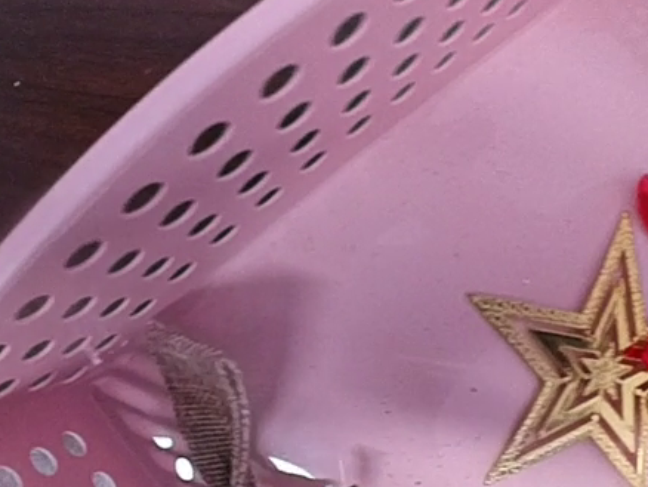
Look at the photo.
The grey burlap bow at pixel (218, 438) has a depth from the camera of 132 mm.
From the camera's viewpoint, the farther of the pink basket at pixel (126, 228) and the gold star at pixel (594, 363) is the gold star.
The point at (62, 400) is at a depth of 125 mm.
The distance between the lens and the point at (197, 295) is 142 mm.
